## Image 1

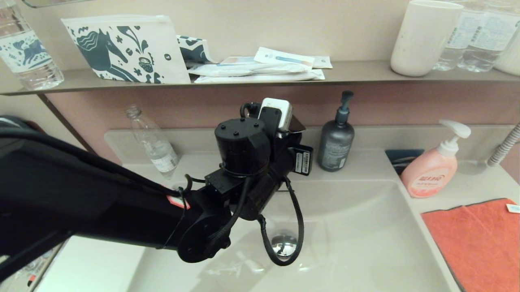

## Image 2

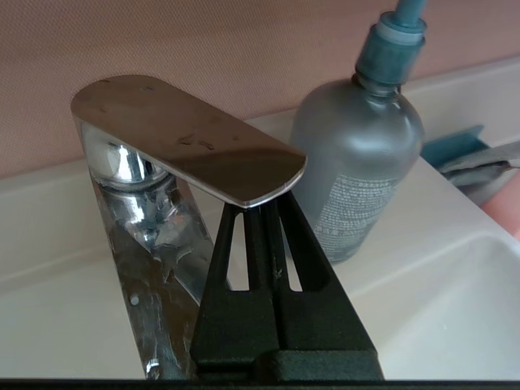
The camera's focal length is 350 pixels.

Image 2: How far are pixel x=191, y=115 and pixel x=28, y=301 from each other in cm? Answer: 24.6 cm.
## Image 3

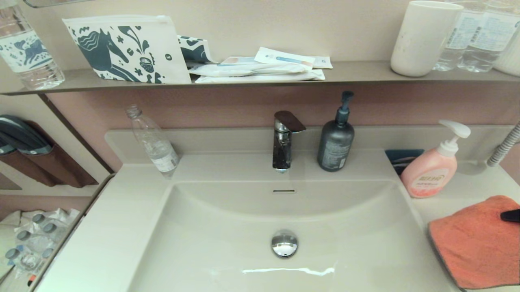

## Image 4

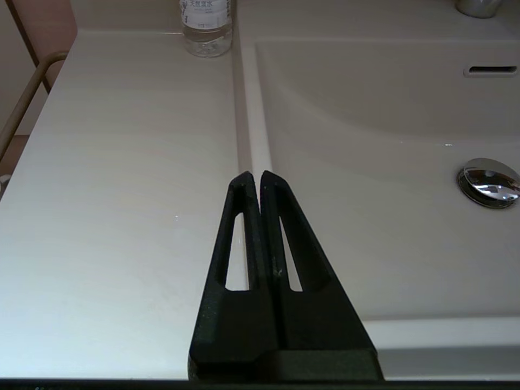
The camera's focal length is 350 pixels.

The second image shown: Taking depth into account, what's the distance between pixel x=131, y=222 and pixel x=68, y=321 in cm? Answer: 17.5 cm.
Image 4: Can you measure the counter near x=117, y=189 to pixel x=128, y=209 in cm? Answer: 2.8 cm.
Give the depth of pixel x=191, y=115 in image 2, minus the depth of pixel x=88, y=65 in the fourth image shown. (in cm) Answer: -32.5 cm.
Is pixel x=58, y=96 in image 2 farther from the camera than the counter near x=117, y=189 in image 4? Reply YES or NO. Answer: NO.
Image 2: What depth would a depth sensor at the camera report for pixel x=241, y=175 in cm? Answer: 10.0 cm.
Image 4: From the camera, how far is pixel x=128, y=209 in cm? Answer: 30.8 cm.
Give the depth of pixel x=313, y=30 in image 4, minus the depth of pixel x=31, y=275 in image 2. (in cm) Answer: 15.8 cm.
